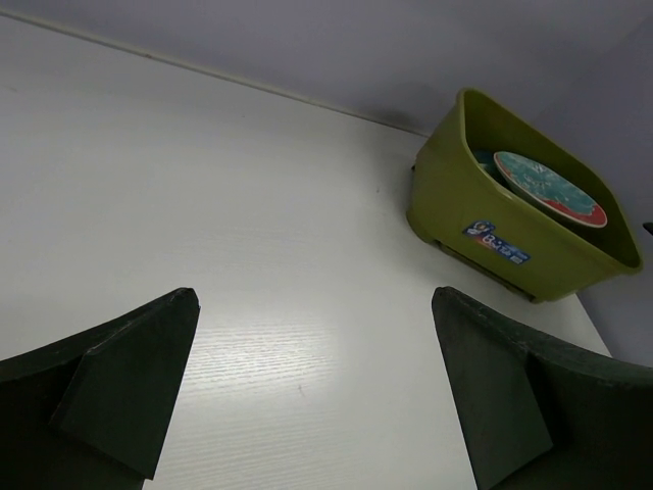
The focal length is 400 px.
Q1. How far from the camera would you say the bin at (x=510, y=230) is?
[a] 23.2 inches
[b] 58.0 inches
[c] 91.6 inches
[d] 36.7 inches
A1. a

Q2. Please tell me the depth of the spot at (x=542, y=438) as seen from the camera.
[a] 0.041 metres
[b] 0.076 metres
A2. b

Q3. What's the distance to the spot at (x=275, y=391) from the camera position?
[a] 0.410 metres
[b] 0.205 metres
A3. a

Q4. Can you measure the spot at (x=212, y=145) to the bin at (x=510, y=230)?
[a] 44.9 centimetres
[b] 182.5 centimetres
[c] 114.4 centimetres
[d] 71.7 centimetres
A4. a

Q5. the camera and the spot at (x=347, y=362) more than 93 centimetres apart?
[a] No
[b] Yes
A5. a

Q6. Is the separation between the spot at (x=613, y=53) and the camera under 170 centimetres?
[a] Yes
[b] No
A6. a

